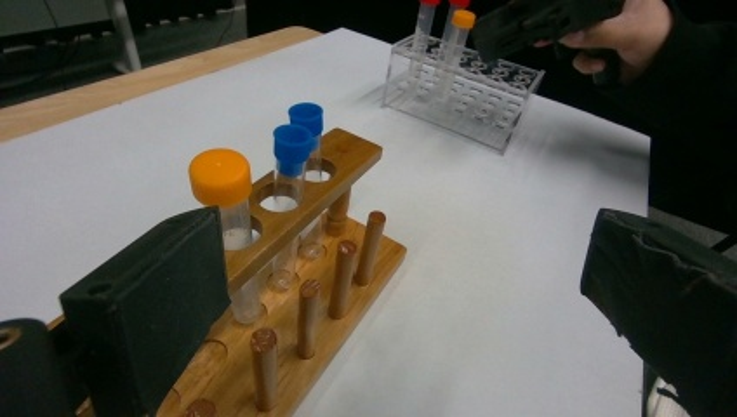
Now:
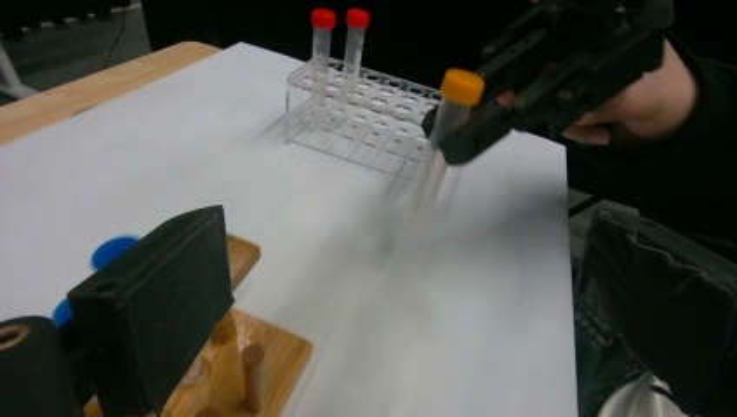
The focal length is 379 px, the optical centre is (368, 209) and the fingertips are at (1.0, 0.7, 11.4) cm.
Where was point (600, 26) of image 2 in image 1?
out of view
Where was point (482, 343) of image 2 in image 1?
[556, 273]
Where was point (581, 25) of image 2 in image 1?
out of view
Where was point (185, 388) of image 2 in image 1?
[309, 260]
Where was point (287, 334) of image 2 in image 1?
[386, 238]
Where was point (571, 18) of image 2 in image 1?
out of view
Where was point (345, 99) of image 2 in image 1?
[442, 68]
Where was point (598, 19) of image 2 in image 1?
out of view
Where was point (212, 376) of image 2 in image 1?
[327, 257]
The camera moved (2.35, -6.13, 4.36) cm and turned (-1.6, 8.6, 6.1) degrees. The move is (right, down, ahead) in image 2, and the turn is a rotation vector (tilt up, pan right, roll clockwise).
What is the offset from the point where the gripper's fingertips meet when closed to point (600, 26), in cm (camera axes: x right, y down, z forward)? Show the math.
Match in image 1: out of view, so can't triangulate
Depth ~ 20.3 cm
Right of the camera ~ 12.6 cm
Down from the camera ~ -9.9 cm
Offset = (right, down, depth) - fingertips = (12.6, -9.9, 20.3) - (1.0, 0.7, 11.4) = (11.6, -10.6, 8.9) cm
Would the fingertips close on that exact spot? no
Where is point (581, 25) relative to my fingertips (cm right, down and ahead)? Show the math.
Match in image 1: out of view, so can't triangulate
Depth ~ 21.0 cm
Right of the camera = (x - centre x) * depth / focal length = (581 - 368) * 21.0 / 379 = 11.8 cm
Down from the camera = (y - centre y) * depth / focal length = (25 - 209) * 21.0 / 379 = -10.2 cm
Offset = (right, down, depth) - fingertips = (11.8, -10.2, 21.0) - (1.0, 0.7, 11.4) = (10.8, -10.9, 9.6) cm
Would the fingertips close on that exact spot? no
